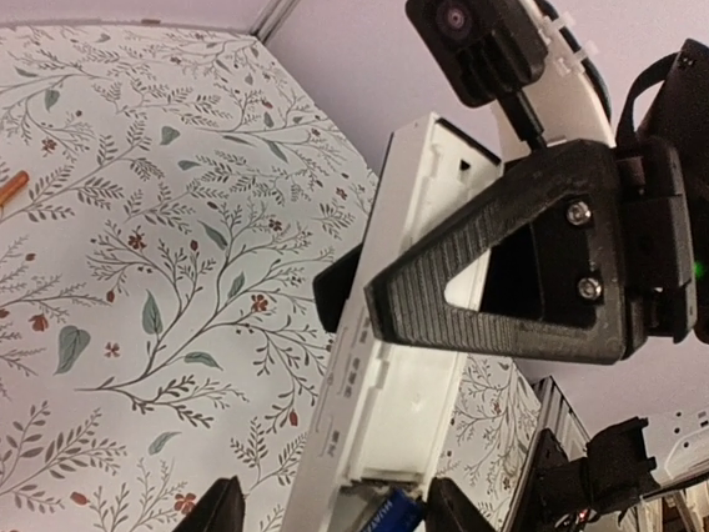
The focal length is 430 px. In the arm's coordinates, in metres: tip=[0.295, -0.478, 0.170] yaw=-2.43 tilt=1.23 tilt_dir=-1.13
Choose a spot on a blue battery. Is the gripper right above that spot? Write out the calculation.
Blue battery: pixel (396, 518)
Going straight down, the gripper lands at: (334, 501)
Offset right in the image ≈ 0.007 m
Offset up in the image ≈ -0.005 m
Image right, in the arm's axes = (cos(yaw), sin(yaw)) = (cos(-2.43), sin(-2.43)) = (-0.757, -0.653)
Image up, in the arm's axes = (-sin(yaw), cos(yaw)) = (0.653, -0.757)
Move = offset right × image right + offset up × image up = 0.007 × (-0.757, -0.653) + (-0.005) × (0.653, -0.757) = (-0.009, -0.001) m
New position = tip + move = (0.295, -0.478) + (-0.009, -0.001) = (0.286, -0.479) m
Distance to move = √((-0.009)² + (-0.001)²) = 0.009 m
Lined up (within 0.02 m)? 0.009 < 0.02, so yes
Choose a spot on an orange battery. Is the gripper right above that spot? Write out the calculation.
Orange battery: pixel (14, 186)
Going straight down, the gripper lands at: (334, 501)
Offset right in the image ≈ -0.158 m
Offset up in the image ≈ 0.178 m
Image right, in the arm's axes = (cos(yaw), sin(yaw)) = (cos(-2.43), sin(-2.43)) = (-0.757, -0.653)
Image up, in the arm's axes = (-sin(yaw), cos(yaw)) = (0.653, -0.757)
Move = offset right × image right + offset up × image up = -0.158 × (-0.757, -0.653) + 0.178 × (0.653, -0.757) = (0.236, -0.032) m
New position = tip + move = (0.295, -0.478) + (0.236, -0.032) = (0.531, -0.510) m
Distance to move = √(0.236² + (-0.032)²) = 0.238 m
Lined up (within 0.02 m)? 0.238 ≥ 0.02, so no
